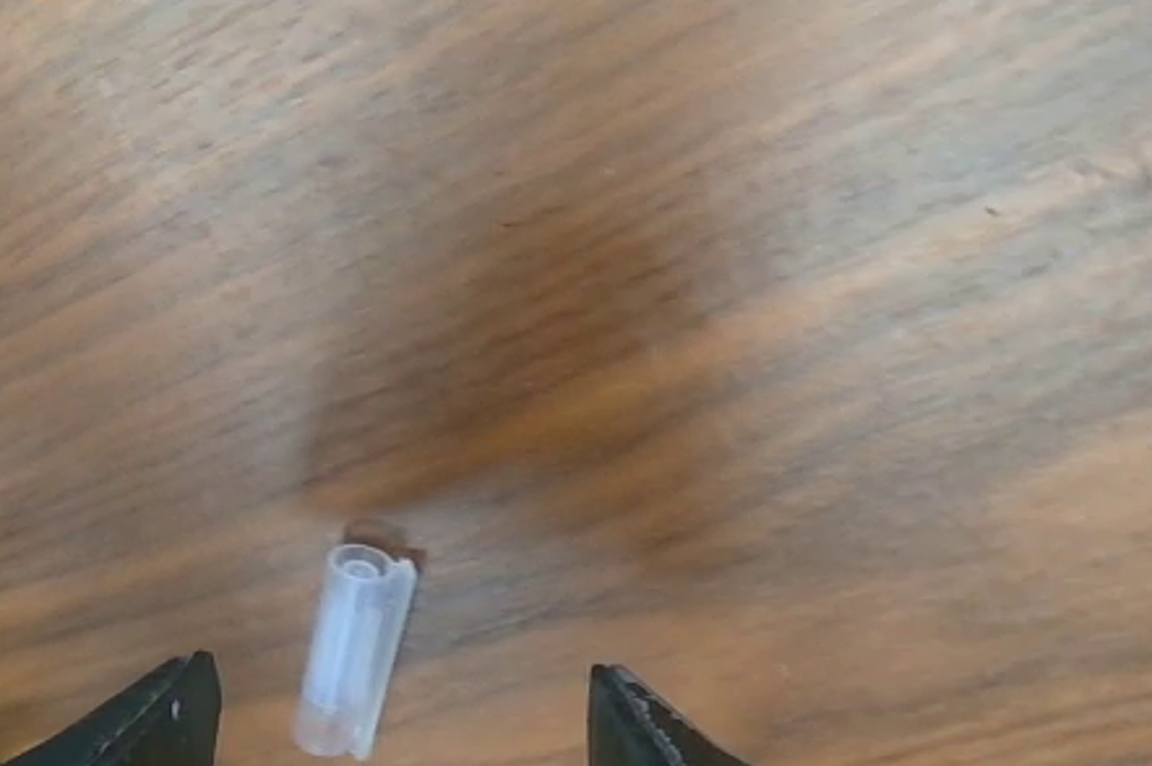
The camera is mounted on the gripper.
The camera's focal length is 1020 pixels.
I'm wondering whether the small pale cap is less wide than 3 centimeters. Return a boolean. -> True
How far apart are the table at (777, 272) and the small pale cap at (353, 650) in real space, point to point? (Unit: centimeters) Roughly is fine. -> 9 centimeters.
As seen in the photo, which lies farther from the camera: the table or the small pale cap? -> The small pale cap.
